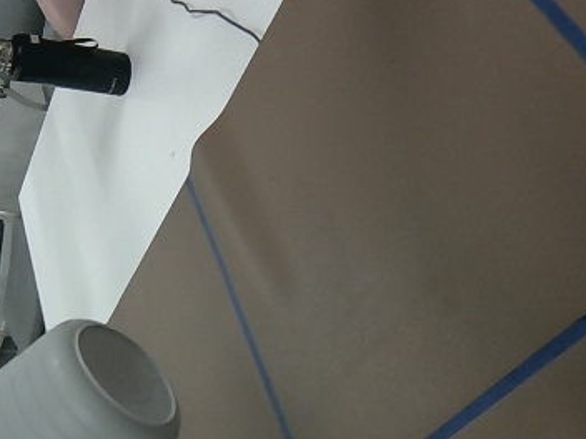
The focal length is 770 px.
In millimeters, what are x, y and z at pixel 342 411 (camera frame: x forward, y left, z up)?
(615, -39, -154)

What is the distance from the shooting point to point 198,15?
1066 mm

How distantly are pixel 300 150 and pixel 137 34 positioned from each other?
0.655m

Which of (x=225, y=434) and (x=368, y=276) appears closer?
(x=368, y=276)

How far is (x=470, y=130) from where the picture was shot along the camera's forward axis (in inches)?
20.69

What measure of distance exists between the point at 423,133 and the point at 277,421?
29.4 cm

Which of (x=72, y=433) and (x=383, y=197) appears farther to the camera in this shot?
(x=383, y=197)

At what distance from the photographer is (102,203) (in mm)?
1332

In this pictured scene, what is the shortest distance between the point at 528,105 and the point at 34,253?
136.4 cm

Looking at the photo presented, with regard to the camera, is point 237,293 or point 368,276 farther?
point 237,293

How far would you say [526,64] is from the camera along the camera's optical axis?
19.36 inches

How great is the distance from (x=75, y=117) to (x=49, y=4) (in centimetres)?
23.4

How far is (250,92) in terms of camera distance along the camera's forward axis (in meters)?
0.748

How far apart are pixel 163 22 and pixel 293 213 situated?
591 millimetres

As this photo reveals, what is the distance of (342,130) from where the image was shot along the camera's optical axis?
2.074ft

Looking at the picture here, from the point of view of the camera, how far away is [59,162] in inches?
60.01

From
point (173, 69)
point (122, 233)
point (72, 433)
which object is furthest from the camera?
point (122, 233)

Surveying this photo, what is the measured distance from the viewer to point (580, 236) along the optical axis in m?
0.455

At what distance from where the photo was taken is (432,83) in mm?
556

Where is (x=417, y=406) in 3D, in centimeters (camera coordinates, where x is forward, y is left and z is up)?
(54.9, -8.8, -13.3)

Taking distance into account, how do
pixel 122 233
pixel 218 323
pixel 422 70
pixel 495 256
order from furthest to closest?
pixel 122 233, pixel 218 323, pixel 422 70, pixel 495 256

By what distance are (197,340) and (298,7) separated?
1.168ft

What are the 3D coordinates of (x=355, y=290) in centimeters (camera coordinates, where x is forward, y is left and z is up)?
(60.9, -4.9, -5.6)
